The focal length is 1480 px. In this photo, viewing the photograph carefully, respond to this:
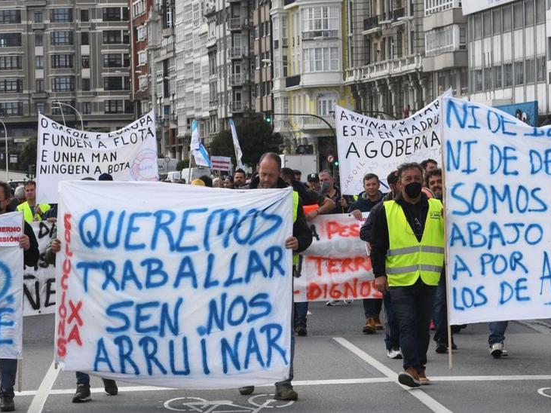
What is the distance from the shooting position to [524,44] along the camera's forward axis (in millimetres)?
64855

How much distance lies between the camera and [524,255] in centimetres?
1142

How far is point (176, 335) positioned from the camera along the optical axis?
10.2m

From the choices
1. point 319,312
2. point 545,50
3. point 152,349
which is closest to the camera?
point 152,349

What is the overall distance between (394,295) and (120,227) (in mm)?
2191

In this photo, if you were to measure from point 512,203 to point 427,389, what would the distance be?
1591mm

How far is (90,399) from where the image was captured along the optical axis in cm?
1083

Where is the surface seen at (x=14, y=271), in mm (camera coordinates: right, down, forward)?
(-1892, 474, 10657)

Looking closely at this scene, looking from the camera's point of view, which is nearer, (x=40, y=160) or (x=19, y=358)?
(x=19, y=358)

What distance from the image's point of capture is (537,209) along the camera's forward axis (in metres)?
11.5

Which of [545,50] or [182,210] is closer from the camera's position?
[182,210]

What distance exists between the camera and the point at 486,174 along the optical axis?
37.4 ft

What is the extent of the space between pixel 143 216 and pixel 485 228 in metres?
2.73

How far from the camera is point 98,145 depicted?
24.3 meters

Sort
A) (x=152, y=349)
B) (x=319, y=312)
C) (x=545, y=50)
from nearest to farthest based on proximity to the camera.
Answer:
(x=152, y=349) < (x=319, y=312) < (x=545, y=50)

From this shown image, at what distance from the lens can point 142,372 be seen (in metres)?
10.1

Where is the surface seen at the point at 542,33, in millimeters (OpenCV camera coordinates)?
(11253, -7307, 63157)

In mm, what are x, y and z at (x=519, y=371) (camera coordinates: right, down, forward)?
(1994, 1347, 12217)

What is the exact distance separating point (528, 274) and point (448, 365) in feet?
3.84

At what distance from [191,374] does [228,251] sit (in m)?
0.90

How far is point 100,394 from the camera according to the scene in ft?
36.6

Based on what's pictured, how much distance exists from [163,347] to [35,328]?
7.17m
